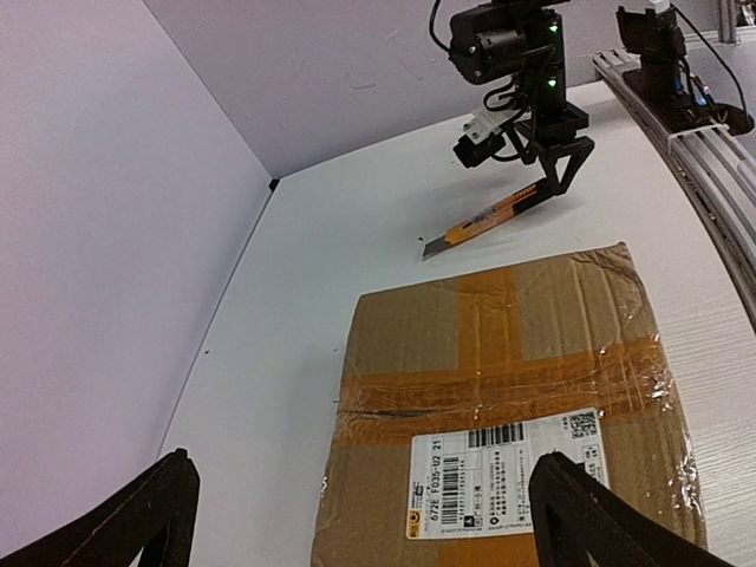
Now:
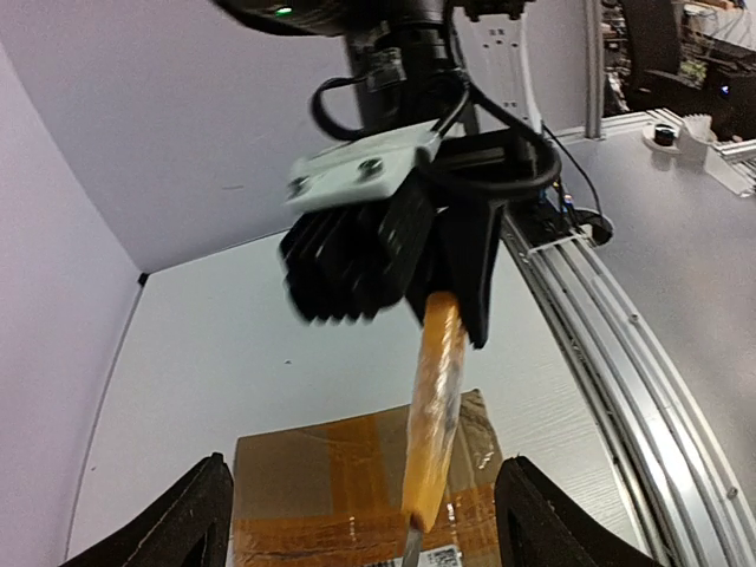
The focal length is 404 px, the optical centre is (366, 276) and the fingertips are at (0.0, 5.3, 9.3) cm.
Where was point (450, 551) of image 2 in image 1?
[589, 415]
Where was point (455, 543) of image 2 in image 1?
[595, 406]
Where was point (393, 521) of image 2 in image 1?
[525, 377]
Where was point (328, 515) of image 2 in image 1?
[452, 370]
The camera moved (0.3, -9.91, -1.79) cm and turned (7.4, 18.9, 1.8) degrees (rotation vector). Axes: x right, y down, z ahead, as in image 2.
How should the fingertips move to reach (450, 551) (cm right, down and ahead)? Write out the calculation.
Match in image 1: (589, 415)
Lens distortion: too large to triangulate
Depth by eye ≈ 26.1 cm
Right of the camera ≈ 6.6 cm
Down from the camera ≈ 21.4 cm
Offset = (right, down, depth) − fingertips = (6.6, 21.4, 26.1) − (0.0, 5.3, 9.3) = (6.6, 16.1, 16.8) cm
If I closed now, would that point be between the fingertips? no
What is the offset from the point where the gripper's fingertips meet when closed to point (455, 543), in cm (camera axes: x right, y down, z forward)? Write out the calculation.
Match in image 1: (595, 406)
Lens distortion: too large to triangulate
Depth by eye ≈ 26.5 cm
Right of the camera ≈ 7.0 cm
Down from the camera ≈ 21.0 cm
Offset = (right, down, depth) − fingertips = (7.0, 21.0, 26.5) − (0.0, 5.3, 9.3) = (7.0, 15.7, 17.2) cm
If I closed now, would that point be between the fingertips? no
